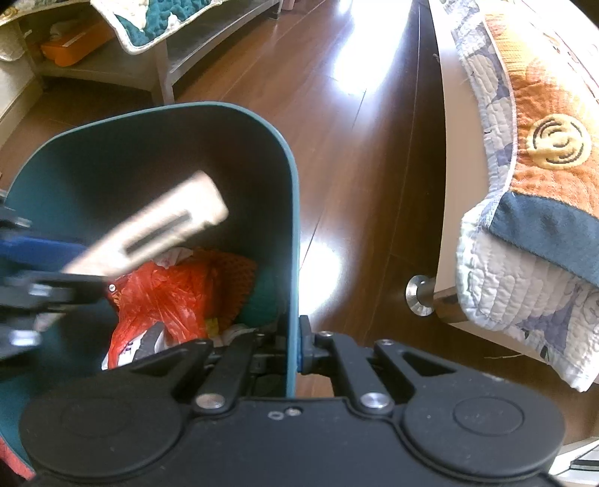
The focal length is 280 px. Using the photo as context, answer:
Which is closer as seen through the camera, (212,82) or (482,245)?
(482,245)

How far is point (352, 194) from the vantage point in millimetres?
491

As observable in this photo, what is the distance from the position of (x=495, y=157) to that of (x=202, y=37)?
558mm

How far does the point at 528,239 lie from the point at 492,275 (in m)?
0.040

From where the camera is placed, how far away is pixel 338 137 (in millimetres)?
530

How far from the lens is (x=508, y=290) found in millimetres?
164

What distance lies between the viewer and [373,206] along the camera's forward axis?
1.620 ft

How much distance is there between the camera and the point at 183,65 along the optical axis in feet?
1.307

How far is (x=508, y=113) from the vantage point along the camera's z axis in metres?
0.203

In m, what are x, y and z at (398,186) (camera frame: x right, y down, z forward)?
(0.212, -0.139, 0.522)

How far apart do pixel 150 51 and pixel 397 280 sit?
55.7cm

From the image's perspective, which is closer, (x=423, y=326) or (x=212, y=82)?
(x=423, y=326)

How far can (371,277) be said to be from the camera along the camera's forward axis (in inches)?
17.69

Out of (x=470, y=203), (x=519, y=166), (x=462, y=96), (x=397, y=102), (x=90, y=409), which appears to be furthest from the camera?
(x=397, y=102)

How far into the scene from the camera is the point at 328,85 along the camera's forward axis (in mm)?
584

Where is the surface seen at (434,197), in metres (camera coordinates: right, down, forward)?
(0.301, -0.124, 0.535)

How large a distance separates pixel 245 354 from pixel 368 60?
88.4 cm

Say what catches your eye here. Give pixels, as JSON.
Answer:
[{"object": "wrapper", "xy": [165, 229]}, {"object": "orange plastic bag", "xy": [165, 296]}]
